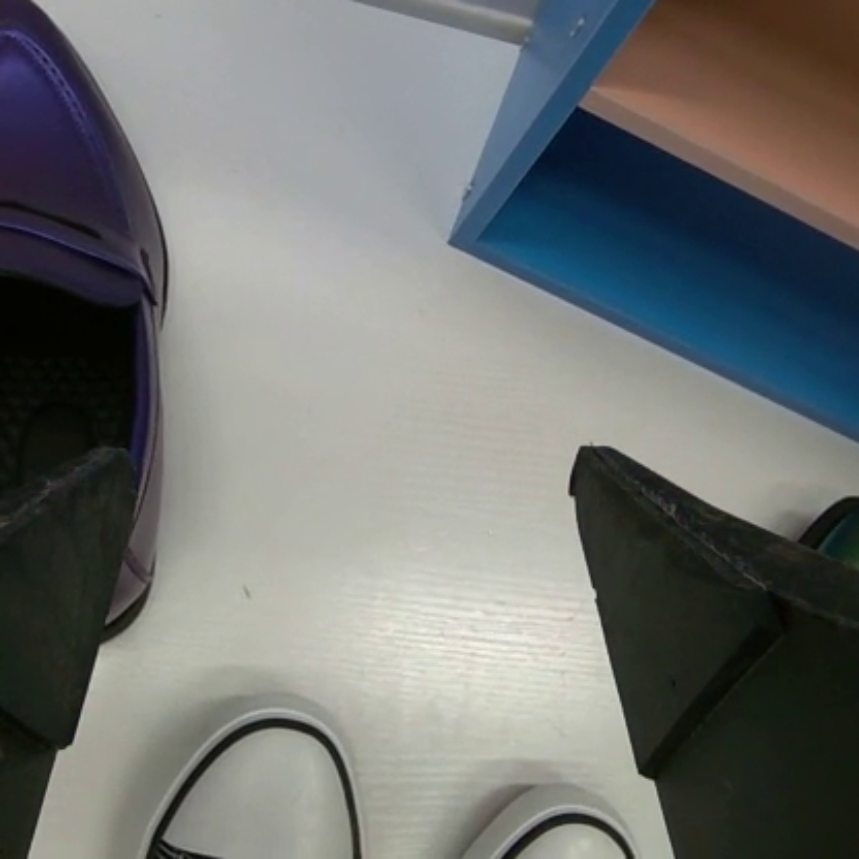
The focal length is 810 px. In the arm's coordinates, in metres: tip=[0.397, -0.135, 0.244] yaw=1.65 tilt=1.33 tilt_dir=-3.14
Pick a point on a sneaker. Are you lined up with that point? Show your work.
Sneaker: at (265, 791)
Going straight down, the gripper lands at: (224, 624)
Error right in the picture ≈ 0.016 m
Error up in the picture ≈ -0.063 m
Picture right, in the arm's axes = (cos(yaw), sin(yaw)) = (cos(1.65), sin(1.65)) = (-0.079, 0.997)
Picture up, in the arm's axes = (-sin(yaw), cos(yaw)) = (-0.997, -0.079)
Move = error right · picture right + error up · picture up = 0.016 · (-0.079, 0.997) + (-0.063) · (-0.997, -0.079) = (0.062, 0.021) m
New position = tip + move = (0.397, -0.135) + (0.062, 0.021) = (0.459, -0.114) m
Distance to move = √(0.062² + 0.021²) = 0.065 m
Lined up (within 0.02 m)? 0.065 ≥ 0.02, so no
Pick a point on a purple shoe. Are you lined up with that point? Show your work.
Purple shoe: at (36, 265)
Going straight down, the gripper lands at: (224, 624)
Error right in the picture ≈ -0.084 m
Error up in the picture ≈ 0.111 m
Picture right, in the arm's axes = (cos(yaw), sin(yaw)) = (cos(1.65), sin(1.65)) = (-0.079, 0.997)
Picture up, in the arm's axes = (-sin(yaw), cos(yaw)) = (-0.997, -0.079)
Move = error right · picture right + error up · picture up = -0.084 · (-0.079, 0.997) + 0.111 · (-0.997, -0.079) = (-0.104, -0.093) m
New position = tip + move = (0.397, -0.135) + (-0.104, -0.093) = (0.293, -0.228) m
Distance to move = √((-0.104)² + (-0.093)²) = 0.140 m
Lined up (within 0.02 m)? 0.140 ≥ 0.02, so no
